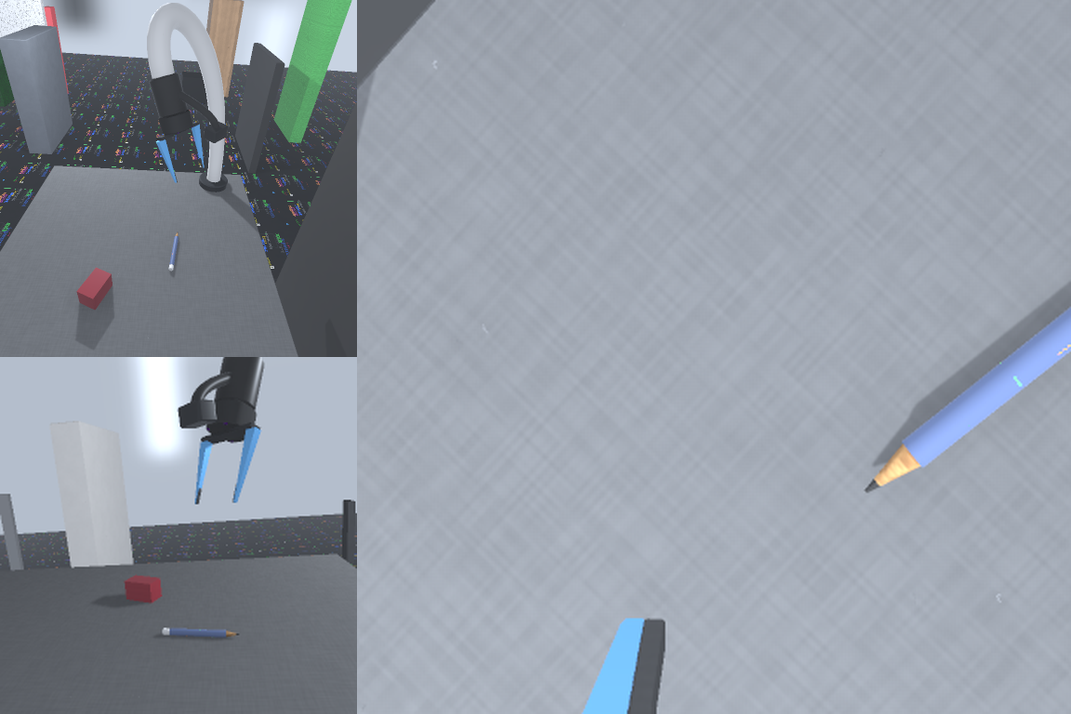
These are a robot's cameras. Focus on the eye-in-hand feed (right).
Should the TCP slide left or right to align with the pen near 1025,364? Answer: I'd say right.
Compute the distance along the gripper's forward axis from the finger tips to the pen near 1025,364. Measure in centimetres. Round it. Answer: 18 centimetres.
